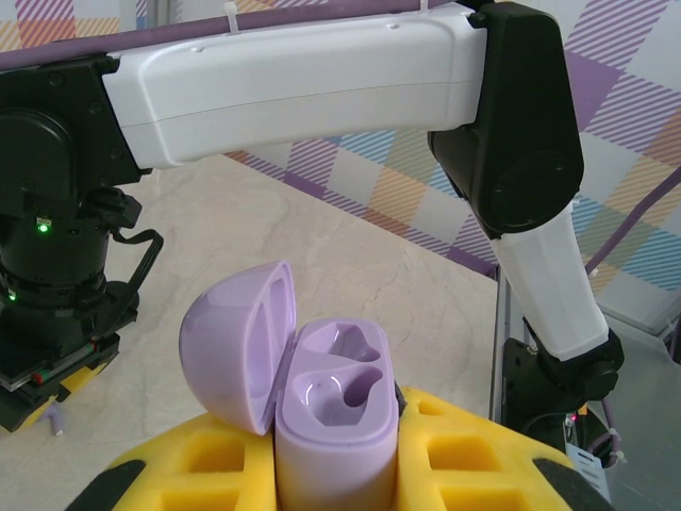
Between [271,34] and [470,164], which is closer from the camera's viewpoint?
[271,34]

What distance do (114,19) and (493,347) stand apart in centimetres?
77.9

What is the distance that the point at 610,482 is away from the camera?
0.444 m

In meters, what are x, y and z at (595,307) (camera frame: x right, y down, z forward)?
(0.223, 0.043, 0.353)

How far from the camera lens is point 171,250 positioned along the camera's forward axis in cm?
53.0

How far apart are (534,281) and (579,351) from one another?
4.71 inches

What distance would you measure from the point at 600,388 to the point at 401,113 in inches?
13.84

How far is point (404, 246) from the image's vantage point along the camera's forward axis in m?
0.703

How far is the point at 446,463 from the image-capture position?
6.8 cm

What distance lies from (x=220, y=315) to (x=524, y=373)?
507 millimetres

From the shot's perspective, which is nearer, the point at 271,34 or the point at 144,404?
the point at 271,34

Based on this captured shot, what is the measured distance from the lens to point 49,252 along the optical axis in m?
0.237

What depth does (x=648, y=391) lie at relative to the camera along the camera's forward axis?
585 mm

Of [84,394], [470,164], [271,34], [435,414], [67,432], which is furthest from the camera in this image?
[84,394]

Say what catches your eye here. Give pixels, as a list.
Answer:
- pale lavender charging case (335,426)

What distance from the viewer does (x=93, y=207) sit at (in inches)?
9.37

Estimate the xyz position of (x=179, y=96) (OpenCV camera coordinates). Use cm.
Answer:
(-7.3, -7.6, 19.6)

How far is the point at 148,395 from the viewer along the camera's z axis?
0.374 meters
